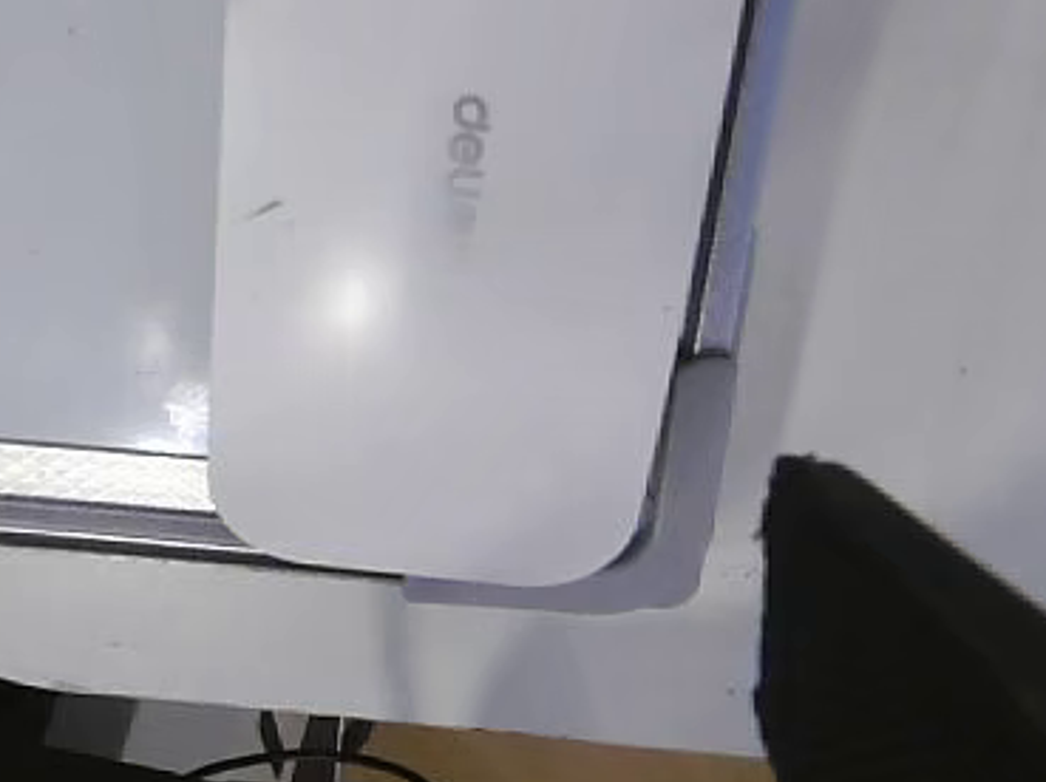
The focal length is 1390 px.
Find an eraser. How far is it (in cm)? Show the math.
Location: (491, 86)
Edges: (222, 90), (721, 116)
Apparent size = √((721 - 222)² + (116 - 90)²) = 500 px
Physical size ≈ 6.3 cm
Depth = focal length · physical size / apparent size = 1390 · 6.3 / 500 = 17.5 cm
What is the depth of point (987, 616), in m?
0.088
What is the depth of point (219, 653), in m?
0.258
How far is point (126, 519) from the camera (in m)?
0.232
